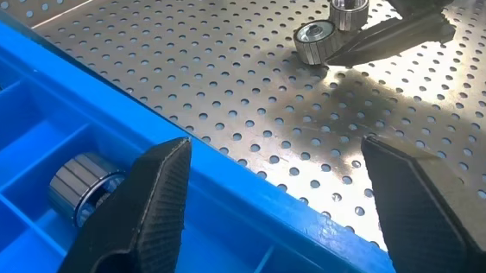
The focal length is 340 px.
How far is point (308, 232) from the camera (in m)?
0.125
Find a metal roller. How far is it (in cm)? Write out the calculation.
Location: (86, 180)
Edge pixels: (57, 212), (104, 159)
Span in the image = √((104 - 57)² + (212 - 159)²) = 71 px
Actual span ≈ 3.1 cm
Depth = focal length × actual span / span in the image = 340 × 3.1 / 71 = 14.8 cm
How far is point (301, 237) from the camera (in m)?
0.125
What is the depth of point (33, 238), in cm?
16.4
